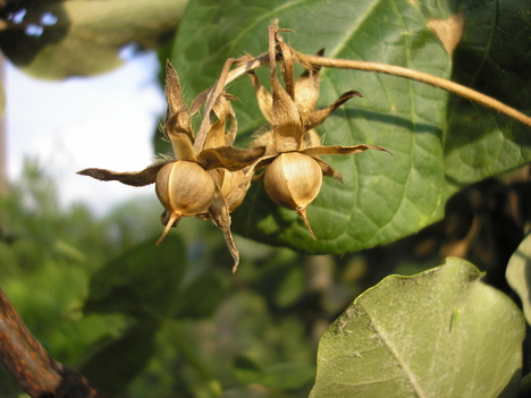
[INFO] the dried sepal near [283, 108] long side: 2.2 centimetres.
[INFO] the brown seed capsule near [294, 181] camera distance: 11.5 centimetres.
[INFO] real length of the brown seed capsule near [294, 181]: 1.6 centimetres.
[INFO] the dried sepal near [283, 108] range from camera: 11.9 centimetres.
